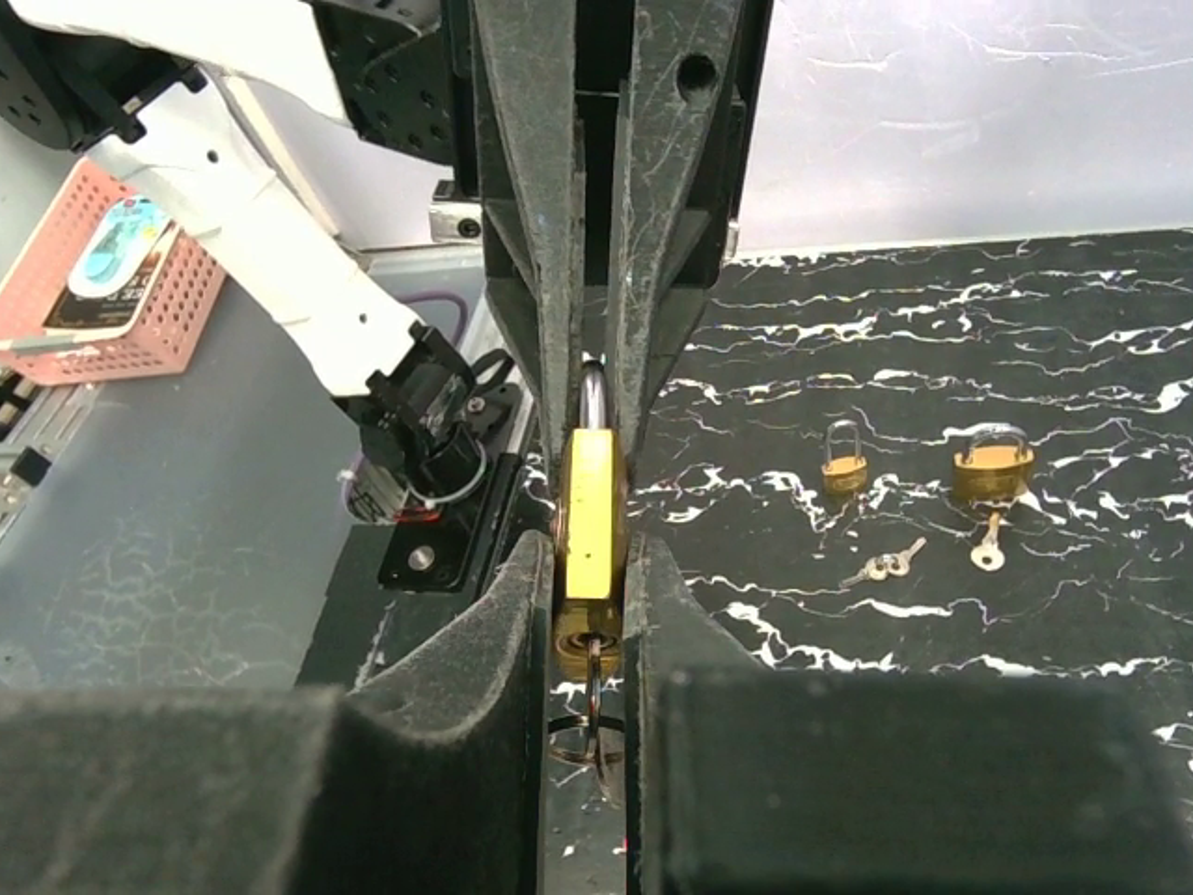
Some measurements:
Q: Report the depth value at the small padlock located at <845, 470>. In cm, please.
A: approximately 54.7 centimeters
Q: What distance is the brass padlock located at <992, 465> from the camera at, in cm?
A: approximately 50.9 centimeters
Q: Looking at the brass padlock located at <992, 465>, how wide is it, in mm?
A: approximately 47 millimeters
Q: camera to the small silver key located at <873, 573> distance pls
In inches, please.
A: approximately 20.6 inches
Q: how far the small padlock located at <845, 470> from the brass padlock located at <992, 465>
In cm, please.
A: approximately 9.2 centimeters
